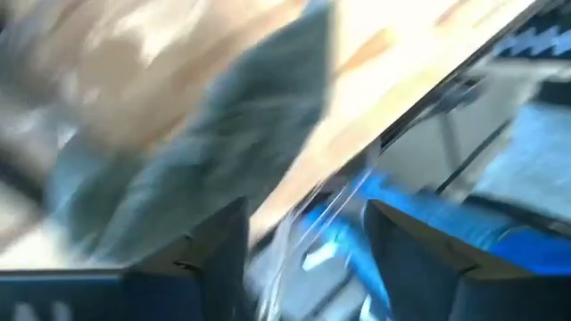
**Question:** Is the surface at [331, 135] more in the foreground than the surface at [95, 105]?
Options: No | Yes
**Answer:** No

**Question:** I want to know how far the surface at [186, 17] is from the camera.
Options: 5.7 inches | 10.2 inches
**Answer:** 10.2 inches

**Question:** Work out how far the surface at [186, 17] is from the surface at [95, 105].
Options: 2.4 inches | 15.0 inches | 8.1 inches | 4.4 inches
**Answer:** 4.4 inches

